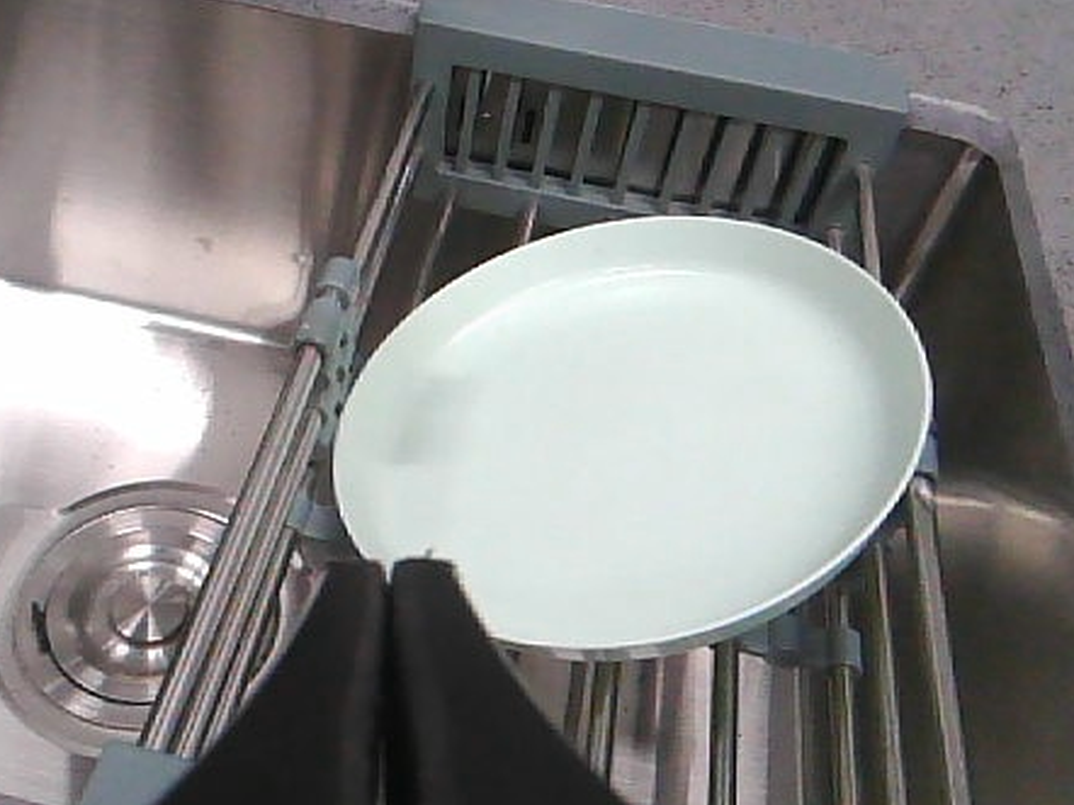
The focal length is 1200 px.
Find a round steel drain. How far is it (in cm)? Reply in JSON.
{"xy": [139, 616], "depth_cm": 51.5}
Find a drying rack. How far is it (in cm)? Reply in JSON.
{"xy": [662, 103], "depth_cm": 48.6}
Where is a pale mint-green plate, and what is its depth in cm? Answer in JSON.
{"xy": [637, 429], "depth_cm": 39.5}
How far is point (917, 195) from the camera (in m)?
0.478
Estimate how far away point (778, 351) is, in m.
0.399
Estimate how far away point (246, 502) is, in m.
0.338
